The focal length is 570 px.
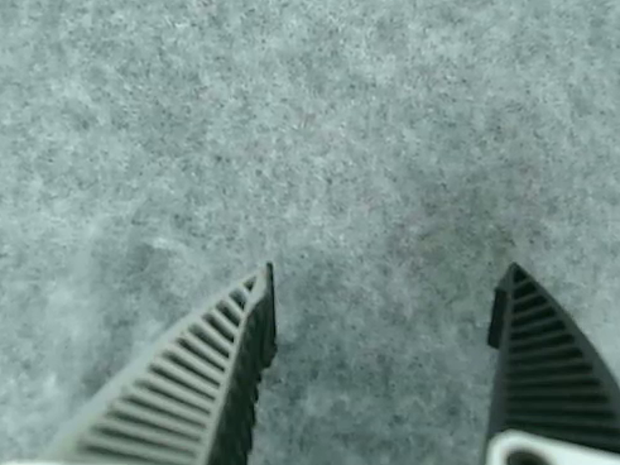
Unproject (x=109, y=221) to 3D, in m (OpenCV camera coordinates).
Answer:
(-0.045, -0.002, 0.131)

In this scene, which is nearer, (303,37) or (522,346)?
(522,346)

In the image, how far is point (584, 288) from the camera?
148 millimetres

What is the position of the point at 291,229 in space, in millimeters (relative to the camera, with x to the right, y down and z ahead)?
(-5, -1, 137)

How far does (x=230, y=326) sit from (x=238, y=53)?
69 millimetres

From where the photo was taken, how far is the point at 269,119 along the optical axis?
0.457 feet

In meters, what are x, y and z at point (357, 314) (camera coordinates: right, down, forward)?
(0.012, 0.020, 0.138)

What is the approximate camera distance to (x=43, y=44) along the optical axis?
0.13m

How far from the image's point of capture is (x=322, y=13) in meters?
0.14

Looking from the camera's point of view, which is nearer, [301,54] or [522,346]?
[522,346]

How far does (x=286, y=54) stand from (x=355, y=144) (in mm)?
28

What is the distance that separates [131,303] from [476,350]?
8.3 cm

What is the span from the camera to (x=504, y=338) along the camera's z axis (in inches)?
3.99

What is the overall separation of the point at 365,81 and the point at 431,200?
0.114ft

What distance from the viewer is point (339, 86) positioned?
143mm

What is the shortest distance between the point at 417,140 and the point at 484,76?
0.089 feet

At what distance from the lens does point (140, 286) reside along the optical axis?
0.13 meters

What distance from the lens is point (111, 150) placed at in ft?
0.43

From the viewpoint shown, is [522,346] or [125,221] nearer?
[522,346]

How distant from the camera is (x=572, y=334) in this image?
0.324ft

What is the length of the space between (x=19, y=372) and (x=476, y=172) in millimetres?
116
